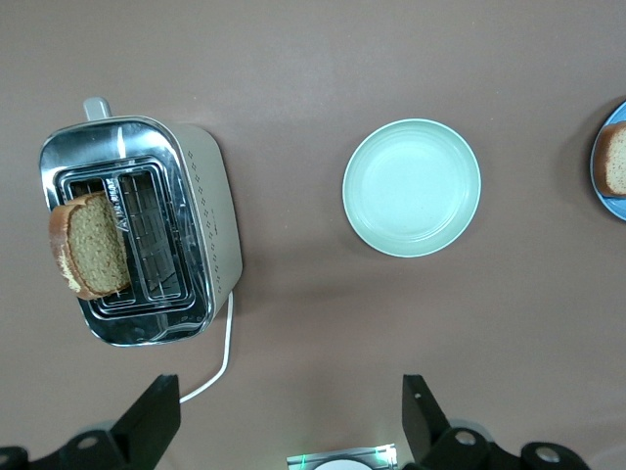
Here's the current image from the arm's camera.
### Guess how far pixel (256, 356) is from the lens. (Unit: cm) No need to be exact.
About 63 cm.

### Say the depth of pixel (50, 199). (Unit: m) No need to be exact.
About 0.39 m.

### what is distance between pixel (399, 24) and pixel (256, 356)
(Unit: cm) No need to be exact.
About 55 cm.

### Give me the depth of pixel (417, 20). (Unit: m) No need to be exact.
About 0.51 m.

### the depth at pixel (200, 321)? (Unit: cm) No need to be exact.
About 42 cm.

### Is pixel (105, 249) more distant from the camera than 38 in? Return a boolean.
False

